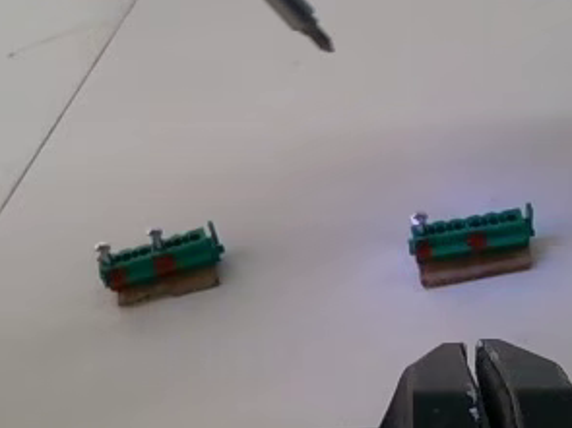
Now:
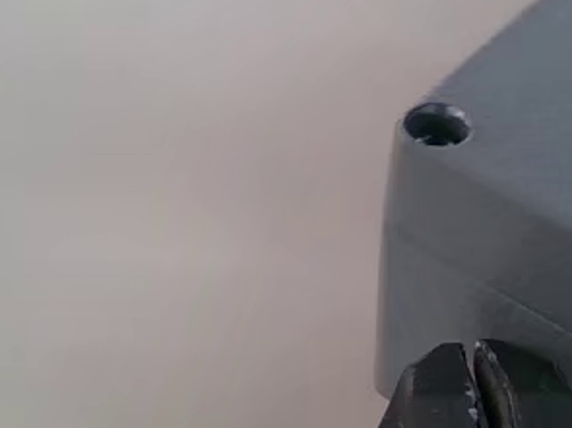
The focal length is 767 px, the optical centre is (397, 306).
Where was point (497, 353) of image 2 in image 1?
on the gripper
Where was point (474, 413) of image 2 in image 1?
on the gripper
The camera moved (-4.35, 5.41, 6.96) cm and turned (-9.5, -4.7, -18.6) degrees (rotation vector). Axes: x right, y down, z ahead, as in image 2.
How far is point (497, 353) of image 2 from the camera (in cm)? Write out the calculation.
Same point in image 1: it moves with the camera, so can't triangulate
Estimated depth ≈ 9.2 cm
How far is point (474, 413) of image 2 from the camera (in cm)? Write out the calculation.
Same point in image 1: it moves with the camera, so can't triangulate
Estimated depth ≈ 8.0 cm
